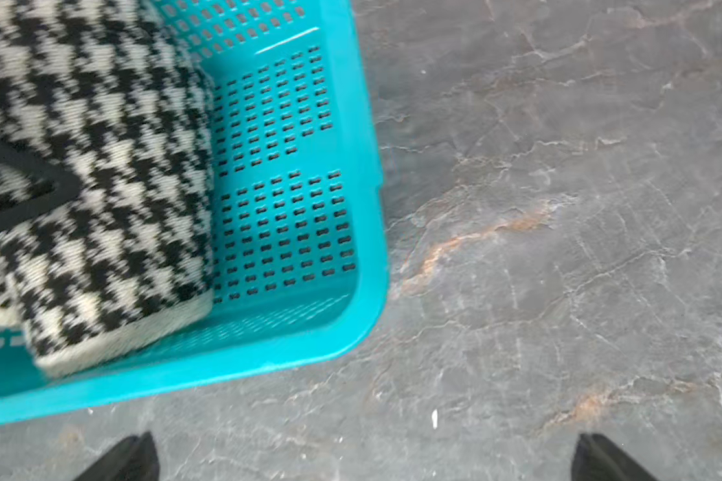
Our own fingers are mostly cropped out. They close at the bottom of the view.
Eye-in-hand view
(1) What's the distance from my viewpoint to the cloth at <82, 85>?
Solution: 26.0 centimetres.
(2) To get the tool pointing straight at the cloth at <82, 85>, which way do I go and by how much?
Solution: 17.2 centimetres to the left / 3.4 centimetres up.
